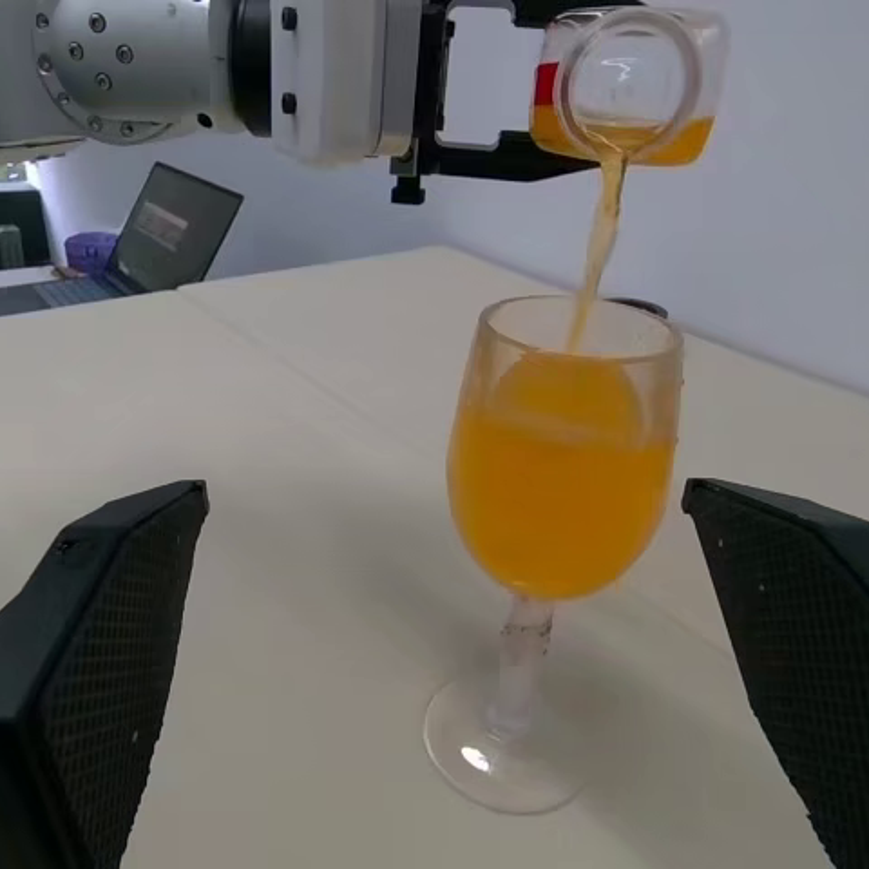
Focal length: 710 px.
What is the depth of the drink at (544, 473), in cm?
19.5
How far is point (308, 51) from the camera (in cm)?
18.8
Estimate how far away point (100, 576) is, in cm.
7.0
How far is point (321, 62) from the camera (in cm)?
18.7
